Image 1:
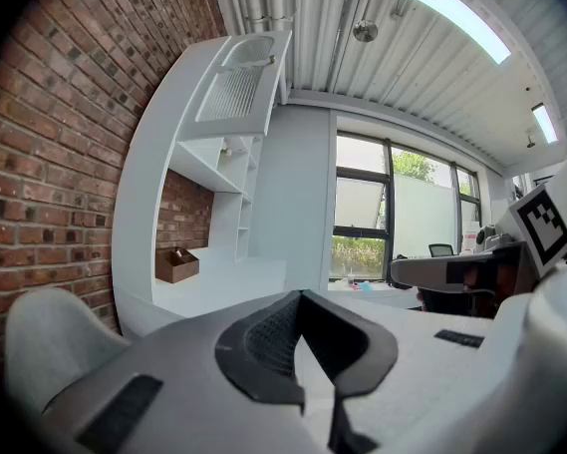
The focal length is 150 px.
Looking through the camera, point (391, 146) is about 1.86m away.
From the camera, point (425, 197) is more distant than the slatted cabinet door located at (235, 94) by 1.55m.
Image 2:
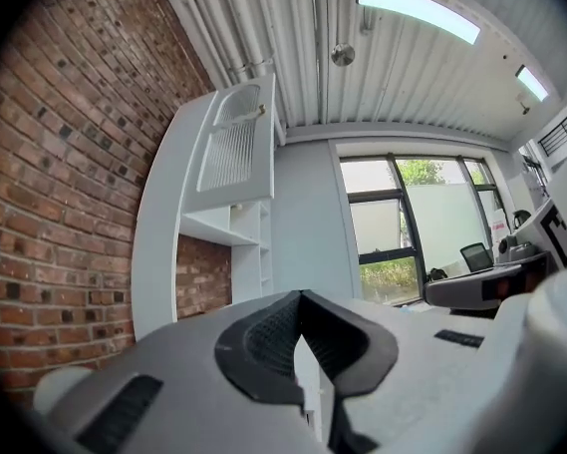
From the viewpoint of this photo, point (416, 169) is 1.87m away.
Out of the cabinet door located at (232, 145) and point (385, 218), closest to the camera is the cabinet door located at (232, 145).
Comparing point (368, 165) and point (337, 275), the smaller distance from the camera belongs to point (337, 275).
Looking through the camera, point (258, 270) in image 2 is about 1.05m away.
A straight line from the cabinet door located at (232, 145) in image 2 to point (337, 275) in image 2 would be 1.49m long.
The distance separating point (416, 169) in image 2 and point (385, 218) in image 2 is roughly 1.12m.
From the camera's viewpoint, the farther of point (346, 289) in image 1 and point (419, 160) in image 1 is point (419, 160) in image 1.
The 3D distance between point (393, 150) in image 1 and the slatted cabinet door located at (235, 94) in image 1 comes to 2.67m.
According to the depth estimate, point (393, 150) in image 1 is 1.94m from the camera.
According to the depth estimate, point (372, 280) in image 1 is 1.93m from the camera.
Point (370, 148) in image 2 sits 1.86m from the camera.
